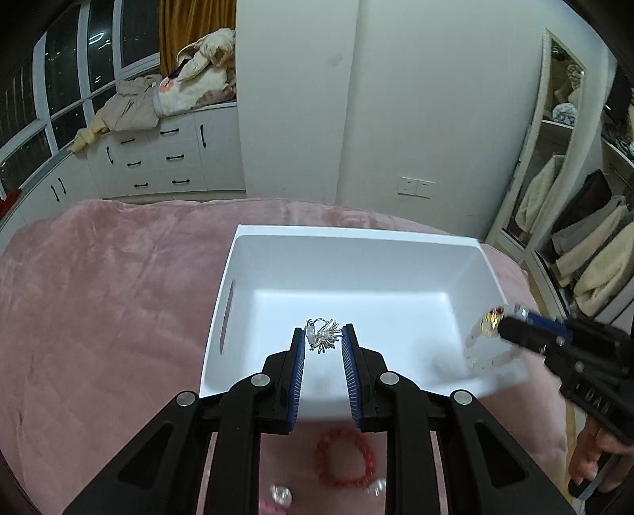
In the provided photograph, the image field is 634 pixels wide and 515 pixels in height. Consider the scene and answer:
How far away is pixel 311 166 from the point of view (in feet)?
2.84

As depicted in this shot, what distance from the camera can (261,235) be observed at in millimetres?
240

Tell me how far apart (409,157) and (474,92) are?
0.44m

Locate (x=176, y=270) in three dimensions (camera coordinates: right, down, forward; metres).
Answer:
(-0.216, -0.003, 0.323)

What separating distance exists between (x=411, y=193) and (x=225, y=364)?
1109mm

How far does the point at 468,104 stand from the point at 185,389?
1.21 m

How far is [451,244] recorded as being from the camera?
0.830 ft

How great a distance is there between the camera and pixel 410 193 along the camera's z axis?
1060mm

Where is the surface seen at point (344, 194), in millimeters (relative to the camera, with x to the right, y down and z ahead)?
(115, -363, 1088)

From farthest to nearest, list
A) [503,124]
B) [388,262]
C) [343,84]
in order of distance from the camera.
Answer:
[503,124]
[343,84]
[388,262]

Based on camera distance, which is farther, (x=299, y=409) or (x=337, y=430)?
(x=337, y=430)

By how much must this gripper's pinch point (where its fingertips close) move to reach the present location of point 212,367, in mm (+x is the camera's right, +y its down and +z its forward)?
(-81, 37, 32)

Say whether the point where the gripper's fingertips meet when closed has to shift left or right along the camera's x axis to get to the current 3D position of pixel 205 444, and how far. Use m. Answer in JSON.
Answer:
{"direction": "left", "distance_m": 0.038}

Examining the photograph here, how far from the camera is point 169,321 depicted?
272 millimetres

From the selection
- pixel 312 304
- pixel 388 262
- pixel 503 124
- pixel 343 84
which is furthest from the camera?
pixel 503 124

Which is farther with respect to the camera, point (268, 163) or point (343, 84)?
point (268, 163)

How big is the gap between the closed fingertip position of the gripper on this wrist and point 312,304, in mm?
177

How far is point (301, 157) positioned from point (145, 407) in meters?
0.88

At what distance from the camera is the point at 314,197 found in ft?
3.19

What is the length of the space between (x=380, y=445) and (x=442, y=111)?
1.07 meters

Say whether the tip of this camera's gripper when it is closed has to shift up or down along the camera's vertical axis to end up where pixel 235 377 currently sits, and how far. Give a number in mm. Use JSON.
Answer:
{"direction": "down", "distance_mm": 70}

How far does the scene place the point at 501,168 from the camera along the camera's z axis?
0.86 meters

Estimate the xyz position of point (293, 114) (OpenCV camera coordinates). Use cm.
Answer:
(-8.8, -54.0, 70.0)

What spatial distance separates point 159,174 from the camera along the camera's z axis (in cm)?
119.4

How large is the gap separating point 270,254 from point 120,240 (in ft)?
1.14

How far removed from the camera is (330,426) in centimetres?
21.4
